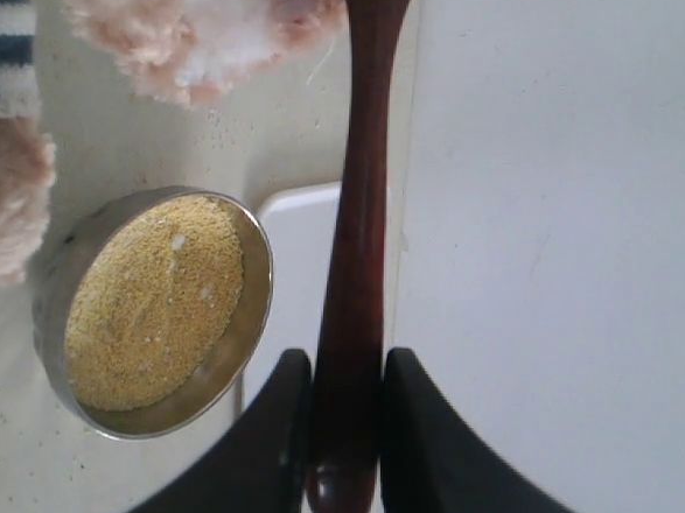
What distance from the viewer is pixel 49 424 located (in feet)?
1.106

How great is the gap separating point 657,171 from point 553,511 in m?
0.446

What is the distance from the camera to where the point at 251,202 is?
0.424m

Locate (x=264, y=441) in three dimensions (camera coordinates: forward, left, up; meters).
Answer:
(0.082, 0.011, -0.026)

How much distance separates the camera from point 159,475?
42.2 centimetres

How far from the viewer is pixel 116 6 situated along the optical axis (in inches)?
6.59

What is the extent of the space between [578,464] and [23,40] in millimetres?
578

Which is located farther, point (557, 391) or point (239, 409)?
point (557, 391)

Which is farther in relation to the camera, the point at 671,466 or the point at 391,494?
the point at 671,466

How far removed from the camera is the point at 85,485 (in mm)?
370

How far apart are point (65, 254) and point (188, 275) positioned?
0.276ft

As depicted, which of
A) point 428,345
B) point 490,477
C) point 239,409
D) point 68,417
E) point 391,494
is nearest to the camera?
point 490,477

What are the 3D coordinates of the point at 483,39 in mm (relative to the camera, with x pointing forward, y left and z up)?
(510, -126, 195)

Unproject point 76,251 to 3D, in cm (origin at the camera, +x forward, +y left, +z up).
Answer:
(26.9, 12.3, 0.3)

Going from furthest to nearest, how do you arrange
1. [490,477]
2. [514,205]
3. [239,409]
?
1. [514,205]
2. [239,409]
3. [490,477]

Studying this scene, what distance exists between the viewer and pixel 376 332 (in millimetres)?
110

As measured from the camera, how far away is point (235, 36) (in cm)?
17.3

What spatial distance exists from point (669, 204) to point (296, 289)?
305 mm

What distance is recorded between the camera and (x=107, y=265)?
292mm

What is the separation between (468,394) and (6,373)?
462 mm

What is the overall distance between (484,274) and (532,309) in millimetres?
57

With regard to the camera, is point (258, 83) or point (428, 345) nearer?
point (258, 83)

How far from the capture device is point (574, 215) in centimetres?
50.0
